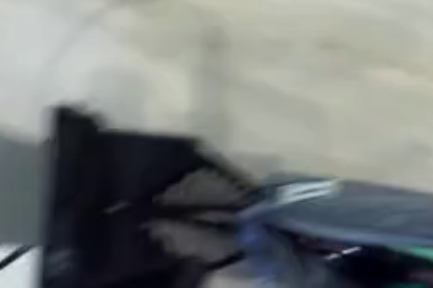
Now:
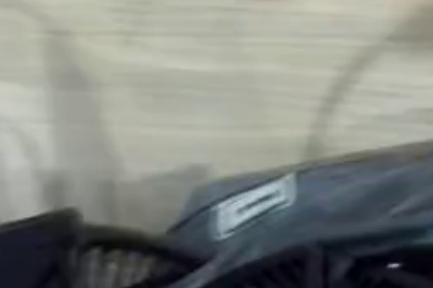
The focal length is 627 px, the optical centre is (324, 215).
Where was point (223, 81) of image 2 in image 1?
[317, 110]
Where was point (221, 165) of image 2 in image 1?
[294, 162]
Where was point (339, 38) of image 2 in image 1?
[406, 106]
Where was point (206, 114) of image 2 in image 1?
[297, 128]
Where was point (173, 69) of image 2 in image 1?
[286, 92]
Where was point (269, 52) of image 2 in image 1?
[355, 101]
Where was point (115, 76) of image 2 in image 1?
[245, 84]
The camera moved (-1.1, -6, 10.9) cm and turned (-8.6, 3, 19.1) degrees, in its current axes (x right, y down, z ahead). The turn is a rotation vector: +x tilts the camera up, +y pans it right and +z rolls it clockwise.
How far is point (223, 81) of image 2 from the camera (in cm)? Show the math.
In image 1: (317, 110)
Lens distortion: small
Corrected for the turn = (317, 110) rotated by (8.6, -3, -19.1) degrees = (232, 25)
Shift in y = 25 - 81 = -56 px
Pixels from centre = 25 - 215 = -190 px
Depth = (focal length × move down - pixels from centre × move ahead) / shift = (627 × (-6) - (-190) × 10.9) / (-56) = (-3762 - (-2071)) / (-56) = -1691 / (-56) = 30.2 cm
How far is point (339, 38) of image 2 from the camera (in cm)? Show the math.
In image 1: (406, 106)
Lens distortion: small
Corrected for the turn = (406, 106) rotated by (8.6, -3, -19.1) degrees = (318, -8)
Shift in y = -8 - 38 = -46 px
Pixels from centre = -8 - 215 = -223 px
Depth = (focal length × move down - pixels from centre × move ahead) / shift = (627 × (-6) - (-223) × 10.9) / (-46) = (-3762 - (-2430.7)) / (-46) = -1331.3 / (-46) = 28.9 cm
